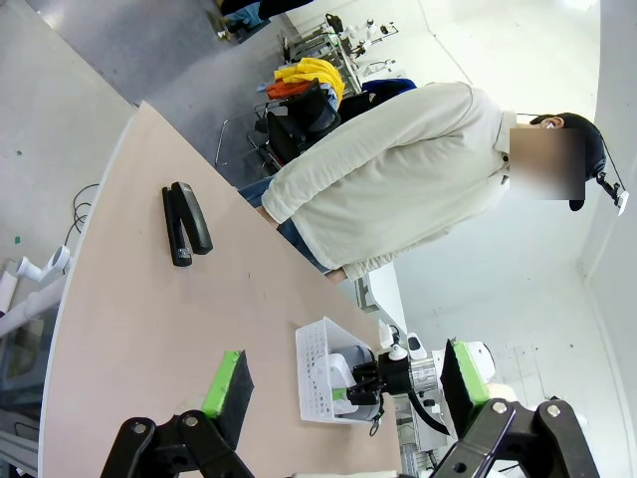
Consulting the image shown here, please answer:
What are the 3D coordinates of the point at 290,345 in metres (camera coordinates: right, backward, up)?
(-0.057, -0.711, -0.204)

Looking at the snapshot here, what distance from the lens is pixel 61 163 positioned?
116.3 centimetres

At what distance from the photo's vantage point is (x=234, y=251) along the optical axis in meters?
0.64

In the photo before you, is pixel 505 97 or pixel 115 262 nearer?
pixel 115 262

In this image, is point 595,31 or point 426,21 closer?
point 595,31

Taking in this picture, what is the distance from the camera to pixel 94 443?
0.28 metres

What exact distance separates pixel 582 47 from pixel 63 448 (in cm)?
414.8

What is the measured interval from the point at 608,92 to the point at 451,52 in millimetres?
1993

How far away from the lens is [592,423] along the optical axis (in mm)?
1965

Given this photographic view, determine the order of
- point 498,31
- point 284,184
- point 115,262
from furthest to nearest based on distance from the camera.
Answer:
point 498,31 → point 284,184 → point 115,262

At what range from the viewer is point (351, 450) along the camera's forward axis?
793mm

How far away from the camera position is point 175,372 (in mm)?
420

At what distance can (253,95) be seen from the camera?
3082 mm

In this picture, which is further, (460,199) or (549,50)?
(549,50)

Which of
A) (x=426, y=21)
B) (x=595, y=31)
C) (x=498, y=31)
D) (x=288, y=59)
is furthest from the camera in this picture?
(x=288, y=59)

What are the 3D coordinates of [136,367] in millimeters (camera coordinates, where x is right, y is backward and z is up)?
(-211, -367, -144)

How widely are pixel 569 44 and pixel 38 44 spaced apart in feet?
13.73

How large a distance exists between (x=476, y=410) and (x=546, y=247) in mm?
3224

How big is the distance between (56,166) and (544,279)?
141.84 inches

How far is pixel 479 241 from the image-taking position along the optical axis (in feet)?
9.20

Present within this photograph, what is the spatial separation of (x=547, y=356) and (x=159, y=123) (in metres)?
3.14

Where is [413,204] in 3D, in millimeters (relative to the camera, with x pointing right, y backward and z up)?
(237, -874, 99)

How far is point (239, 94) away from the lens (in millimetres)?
2819
